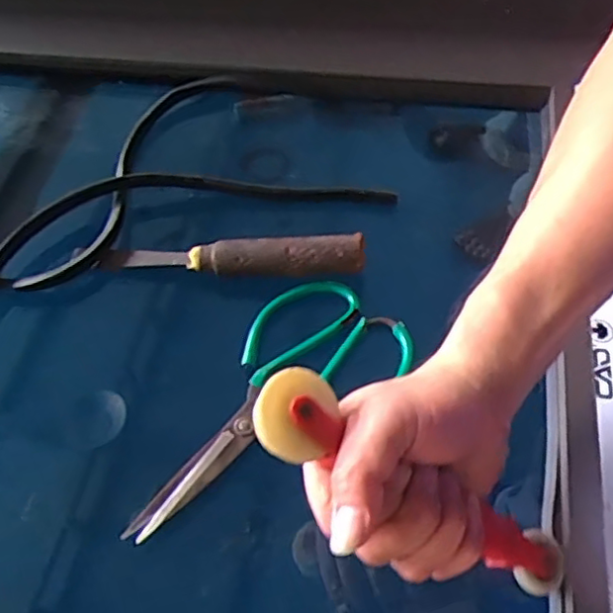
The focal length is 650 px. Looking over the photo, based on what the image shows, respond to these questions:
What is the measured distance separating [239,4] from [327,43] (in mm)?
99

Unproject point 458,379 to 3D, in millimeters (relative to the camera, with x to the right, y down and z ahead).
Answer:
(77, 37, 332)

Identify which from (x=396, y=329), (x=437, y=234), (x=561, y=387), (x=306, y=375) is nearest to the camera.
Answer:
(x=306, y=375)

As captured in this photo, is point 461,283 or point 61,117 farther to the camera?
point 461,283

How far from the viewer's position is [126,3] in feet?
2.31

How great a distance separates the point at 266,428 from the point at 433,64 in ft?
1.82

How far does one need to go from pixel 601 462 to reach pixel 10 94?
24.60 inches

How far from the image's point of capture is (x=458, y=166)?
1.59 meters

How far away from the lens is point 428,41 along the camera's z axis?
0.69m

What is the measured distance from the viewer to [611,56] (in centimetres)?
35.2

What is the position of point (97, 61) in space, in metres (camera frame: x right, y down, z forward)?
(-0.209, -0.244, 0.651)

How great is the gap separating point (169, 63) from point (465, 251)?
131.6 centimetres

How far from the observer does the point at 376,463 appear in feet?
0.96

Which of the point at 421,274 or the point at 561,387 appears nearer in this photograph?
the point at 561,387

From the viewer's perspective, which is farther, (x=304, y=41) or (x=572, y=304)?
(x=304, y=41)

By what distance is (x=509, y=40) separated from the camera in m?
0.67

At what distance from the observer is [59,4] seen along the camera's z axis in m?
0.71

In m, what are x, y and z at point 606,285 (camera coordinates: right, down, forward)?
(0.159, -0.011, 0.345)

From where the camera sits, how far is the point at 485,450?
0.34 m

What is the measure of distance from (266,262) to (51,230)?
184mm

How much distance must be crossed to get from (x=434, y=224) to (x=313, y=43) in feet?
3.60

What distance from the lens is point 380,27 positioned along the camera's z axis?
669mm

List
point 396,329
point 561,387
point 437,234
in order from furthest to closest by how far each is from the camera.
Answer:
point 437,234 → point 396,329 → point 561,387
